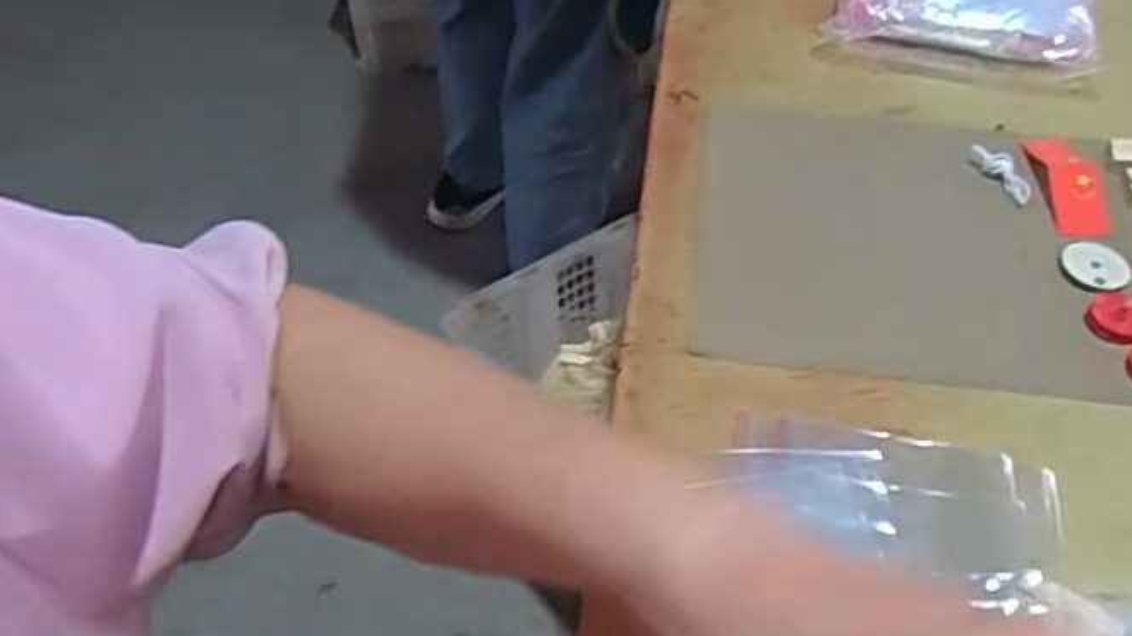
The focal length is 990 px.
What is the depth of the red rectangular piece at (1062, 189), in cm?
56.6
